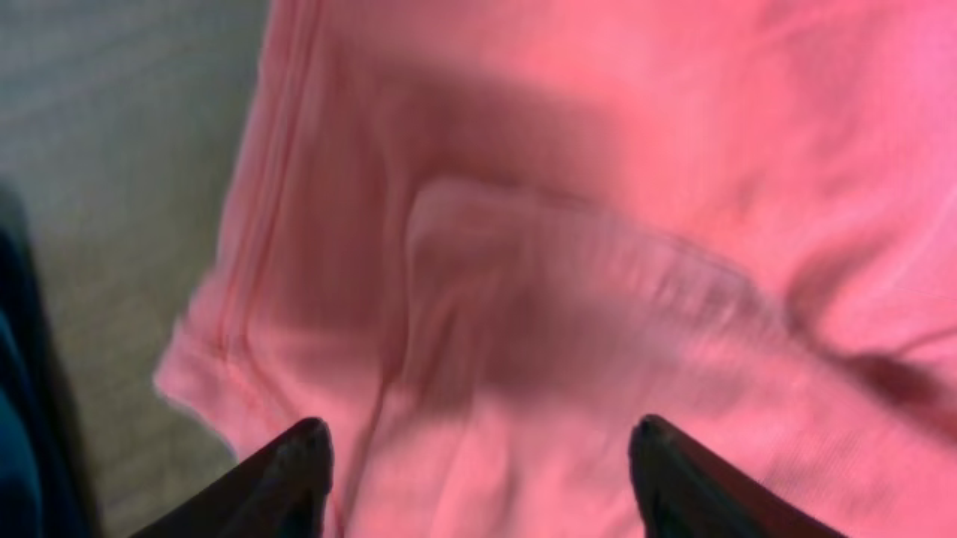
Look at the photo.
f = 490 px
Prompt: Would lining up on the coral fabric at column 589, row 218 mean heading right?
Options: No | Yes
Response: Yes

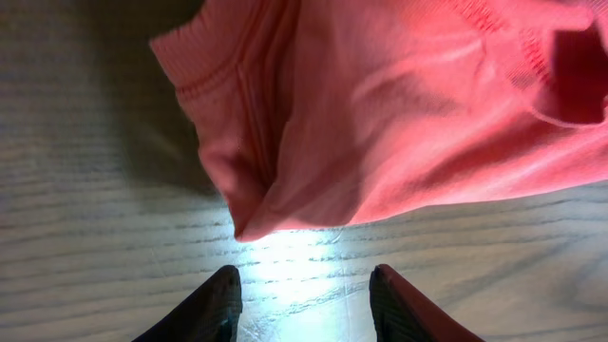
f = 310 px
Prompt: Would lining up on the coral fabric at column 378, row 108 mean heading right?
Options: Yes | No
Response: Yes

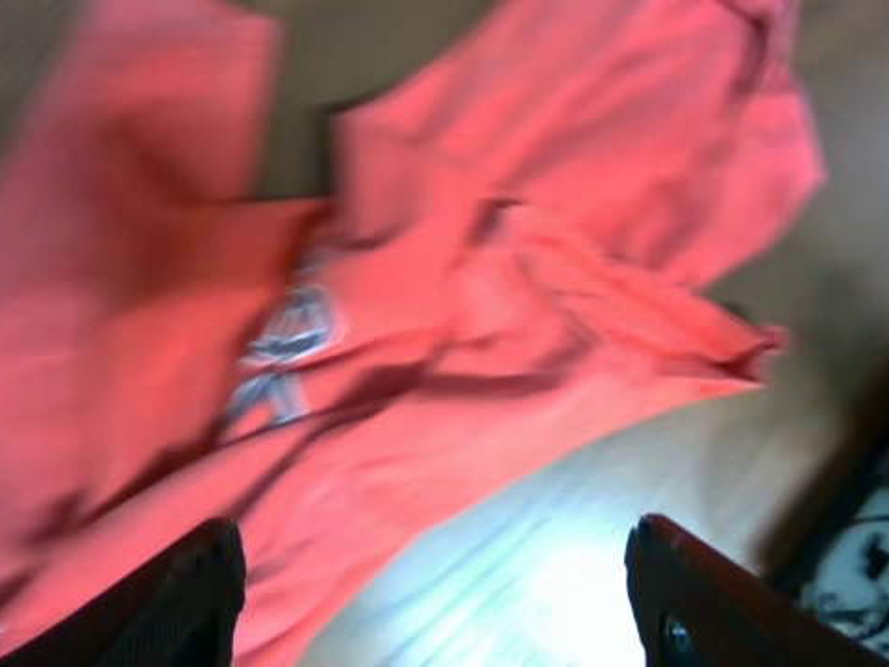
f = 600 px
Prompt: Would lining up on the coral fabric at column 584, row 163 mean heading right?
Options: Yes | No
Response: Yes

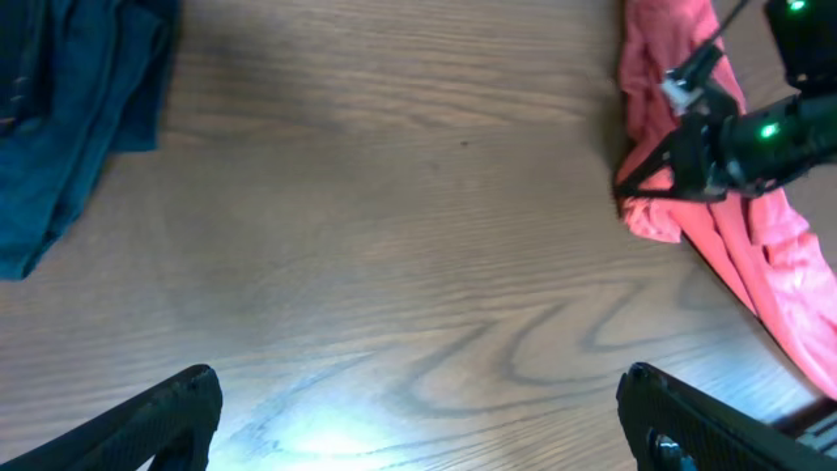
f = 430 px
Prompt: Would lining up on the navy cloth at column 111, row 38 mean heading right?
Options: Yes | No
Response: No

